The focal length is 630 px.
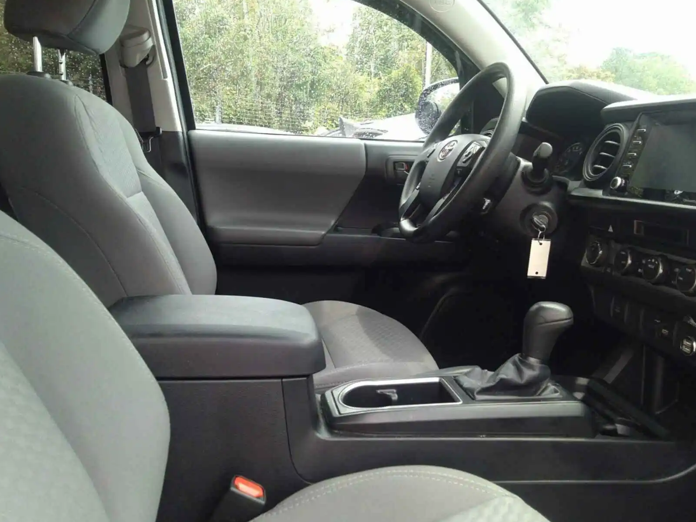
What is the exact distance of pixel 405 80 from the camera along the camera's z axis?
2.07m

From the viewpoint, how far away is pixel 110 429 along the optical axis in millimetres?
647

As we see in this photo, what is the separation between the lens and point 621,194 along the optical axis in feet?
4.09

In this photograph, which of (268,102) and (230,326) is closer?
(230,326)

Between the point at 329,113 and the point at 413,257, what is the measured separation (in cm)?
56

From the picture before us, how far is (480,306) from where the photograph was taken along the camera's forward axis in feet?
6.53

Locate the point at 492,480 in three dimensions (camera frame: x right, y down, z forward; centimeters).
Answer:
(24, 36, 104)

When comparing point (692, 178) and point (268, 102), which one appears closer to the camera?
point (692, 178)

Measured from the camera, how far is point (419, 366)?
4.46 feet

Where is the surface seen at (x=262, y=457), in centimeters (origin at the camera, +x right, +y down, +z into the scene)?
(-13, 30, 96)

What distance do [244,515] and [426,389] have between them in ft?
1.36

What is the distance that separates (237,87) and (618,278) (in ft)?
4.41

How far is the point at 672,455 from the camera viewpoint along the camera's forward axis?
112 centimetres

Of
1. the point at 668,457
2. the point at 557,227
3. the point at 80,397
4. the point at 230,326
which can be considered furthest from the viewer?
the point at 557,227

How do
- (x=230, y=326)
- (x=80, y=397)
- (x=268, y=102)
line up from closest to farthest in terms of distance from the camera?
(x=80, y=397), (x=230, y=326), (x=268, y=102)

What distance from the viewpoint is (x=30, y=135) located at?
104cm

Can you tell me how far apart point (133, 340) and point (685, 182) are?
96 cm

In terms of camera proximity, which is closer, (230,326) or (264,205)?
(230,326)

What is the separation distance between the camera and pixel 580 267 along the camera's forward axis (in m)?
1.45

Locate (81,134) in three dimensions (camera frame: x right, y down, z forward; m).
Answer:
(-0.45, -0.22, 1.08)

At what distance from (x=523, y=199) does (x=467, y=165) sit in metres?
0.16

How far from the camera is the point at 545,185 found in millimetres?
1464

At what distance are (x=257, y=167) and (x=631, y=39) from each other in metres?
1.15
